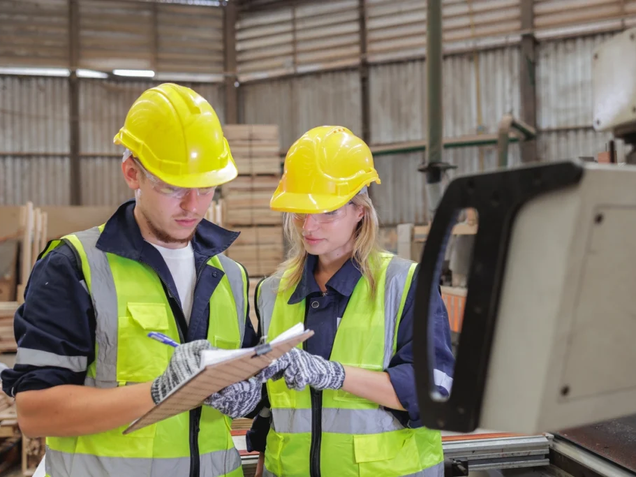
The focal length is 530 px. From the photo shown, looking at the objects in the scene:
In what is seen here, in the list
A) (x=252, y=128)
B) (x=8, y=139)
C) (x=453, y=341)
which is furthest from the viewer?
(x=8, y=139)

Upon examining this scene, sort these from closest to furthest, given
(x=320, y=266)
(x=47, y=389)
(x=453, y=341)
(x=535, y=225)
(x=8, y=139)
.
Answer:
(x=535, y=225) < (x=47, y=389) < (x=320, y=266) < (x=453, y=341) < (x=8, y=139)

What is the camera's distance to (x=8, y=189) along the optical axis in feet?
37.2

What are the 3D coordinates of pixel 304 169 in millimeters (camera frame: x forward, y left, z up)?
(2046, 53, 265)

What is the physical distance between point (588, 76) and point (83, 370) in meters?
10.3

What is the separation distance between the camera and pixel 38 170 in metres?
11.4

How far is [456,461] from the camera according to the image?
7.84 ft

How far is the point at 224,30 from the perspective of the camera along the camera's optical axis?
1179 cm

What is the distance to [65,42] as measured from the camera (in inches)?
450

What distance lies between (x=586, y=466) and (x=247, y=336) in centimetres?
148

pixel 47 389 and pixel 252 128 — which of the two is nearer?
pixel 47 389

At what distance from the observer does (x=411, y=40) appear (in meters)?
10.6

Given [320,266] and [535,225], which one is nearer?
[535,225]

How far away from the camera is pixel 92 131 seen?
11594 millimetres

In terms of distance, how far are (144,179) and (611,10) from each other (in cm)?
1005

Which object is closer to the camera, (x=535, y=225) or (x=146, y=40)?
(x=535, y=225)

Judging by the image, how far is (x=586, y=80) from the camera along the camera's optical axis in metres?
9.48

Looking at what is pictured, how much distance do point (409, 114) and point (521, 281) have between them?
34.1ft

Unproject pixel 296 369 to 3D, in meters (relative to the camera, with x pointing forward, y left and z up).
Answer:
(1.61, 0.06, -0.40)

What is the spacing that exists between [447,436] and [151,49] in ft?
36.5

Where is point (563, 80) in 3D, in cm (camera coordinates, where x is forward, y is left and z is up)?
(971, -449, 289)

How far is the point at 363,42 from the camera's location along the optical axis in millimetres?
10942

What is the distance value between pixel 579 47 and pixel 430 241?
10.4m
